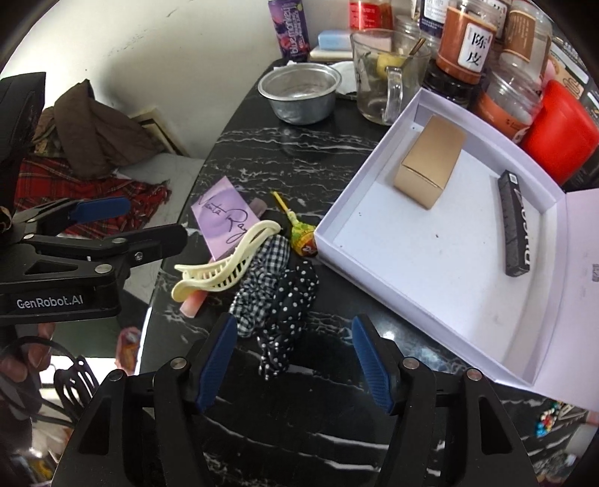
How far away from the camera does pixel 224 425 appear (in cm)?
16.8

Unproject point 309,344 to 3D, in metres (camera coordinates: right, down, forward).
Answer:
(0.012, 0.074, 0.182)

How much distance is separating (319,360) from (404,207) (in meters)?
0.16

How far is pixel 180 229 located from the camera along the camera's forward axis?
12.2 cm

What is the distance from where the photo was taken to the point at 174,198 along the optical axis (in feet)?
2.04

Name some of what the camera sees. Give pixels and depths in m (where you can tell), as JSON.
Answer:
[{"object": "lollipop", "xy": [301, 239], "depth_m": 0.184}, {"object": "tan carton", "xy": [430, 165], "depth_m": 0.166}, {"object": "white box", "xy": [430, 262], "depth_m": 0.180}, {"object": "black tube", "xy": [515, 228]}]

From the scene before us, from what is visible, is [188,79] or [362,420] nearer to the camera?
[362,420]

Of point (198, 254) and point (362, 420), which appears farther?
point (198, 254)

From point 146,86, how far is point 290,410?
0.82 metres

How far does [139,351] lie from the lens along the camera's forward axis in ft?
0.67

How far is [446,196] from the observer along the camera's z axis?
0.636 ft

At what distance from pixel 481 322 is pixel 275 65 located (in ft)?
1.62

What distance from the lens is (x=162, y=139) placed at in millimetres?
649

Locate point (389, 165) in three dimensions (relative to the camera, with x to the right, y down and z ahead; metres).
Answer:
(0.098, -0.093, 0.213)

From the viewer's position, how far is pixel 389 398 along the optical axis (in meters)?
0.06

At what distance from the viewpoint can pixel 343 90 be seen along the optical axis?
24.7cm

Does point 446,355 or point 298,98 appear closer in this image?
point 446,355

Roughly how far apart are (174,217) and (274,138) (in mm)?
476
